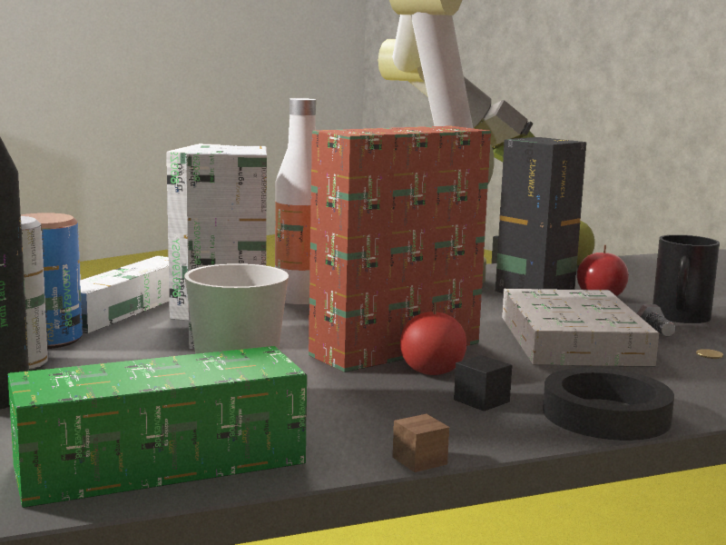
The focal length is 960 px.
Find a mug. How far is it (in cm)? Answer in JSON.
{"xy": [686, 277], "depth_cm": 102.9}
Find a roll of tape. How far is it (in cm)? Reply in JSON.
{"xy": [606, 415], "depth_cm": 73.9}
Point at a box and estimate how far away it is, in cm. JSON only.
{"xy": [154, 422], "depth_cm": 63.0}
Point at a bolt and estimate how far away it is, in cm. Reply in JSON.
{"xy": [656, 319], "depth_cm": 101.8}
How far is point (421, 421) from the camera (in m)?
0.692
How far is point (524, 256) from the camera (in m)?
1.150
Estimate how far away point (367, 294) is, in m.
0.875
